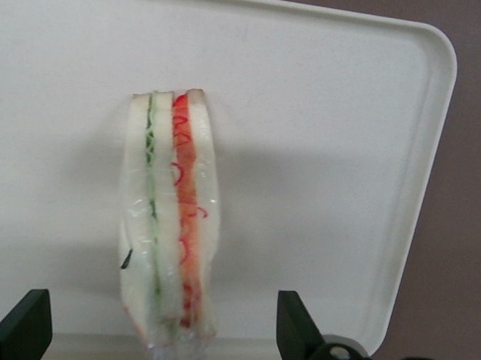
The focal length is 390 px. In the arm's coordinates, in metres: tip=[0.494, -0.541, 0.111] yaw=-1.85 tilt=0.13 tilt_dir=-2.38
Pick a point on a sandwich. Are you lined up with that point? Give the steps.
Sandwich: pixel (170, 227)
Where the gripper would land: (164, 265)
Error right in the picture ≈ 0.004 m
Error up in the picture ≈ 0.016 m
Picture right, in the arm's axes = (cos(yaw), sin(yaw)) = (cos(-1.85), sin(-1.85)) = (-0.276, -0.961)
Picture up, in the arm's axes = (-sin(yaw), cos(yaw)) = (0.961, -0.276)
Move = error right · picture right + error up · picture up = 0.004 · (-0.276, -0.961) + 0.016 · (0.961, -0.276) = (0.014, -0.008) m
New position = tip + move = (0.494, -0.541) + (0.014, -0.008) = (0.508, -0.549) m
Distance to move = √(0.014² + (-0.008)²) = 0.016 m
Lined up (within 0.02 m)? 0.016 < 0.02, so yes
